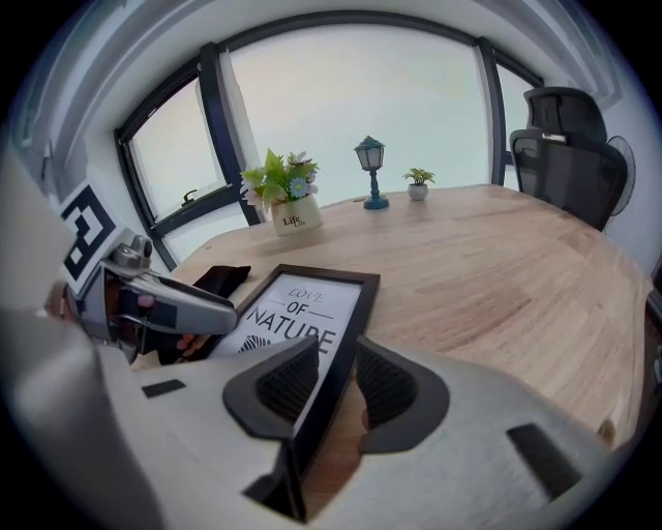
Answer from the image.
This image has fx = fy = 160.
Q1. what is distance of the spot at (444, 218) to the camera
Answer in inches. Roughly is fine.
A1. 11 in

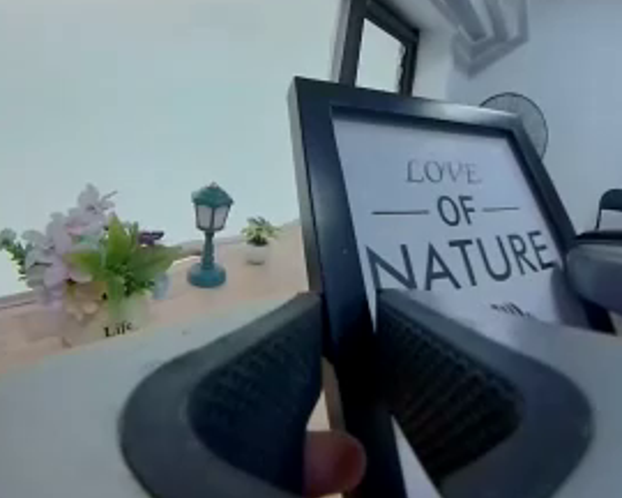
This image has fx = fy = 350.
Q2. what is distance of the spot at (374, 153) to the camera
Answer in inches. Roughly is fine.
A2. 5 in

